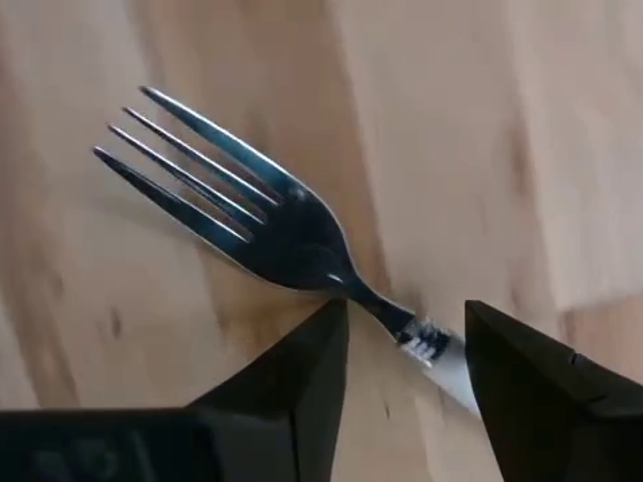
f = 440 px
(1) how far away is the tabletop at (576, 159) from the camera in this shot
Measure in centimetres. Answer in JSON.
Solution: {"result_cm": 10.7}
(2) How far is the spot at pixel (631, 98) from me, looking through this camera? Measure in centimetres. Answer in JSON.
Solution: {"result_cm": 10.6}
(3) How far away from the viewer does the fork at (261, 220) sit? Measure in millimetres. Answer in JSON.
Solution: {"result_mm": 104}
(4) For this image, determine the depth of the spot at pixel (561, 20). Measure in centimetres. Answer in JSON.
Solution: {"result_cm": 10.3}
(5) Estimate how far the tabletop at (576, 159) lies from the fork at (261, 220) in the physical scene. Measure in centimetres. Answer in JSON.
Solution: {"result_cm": 8.2}
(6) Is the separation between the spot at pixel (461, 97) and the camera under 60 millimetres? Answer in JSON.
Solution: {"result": false}
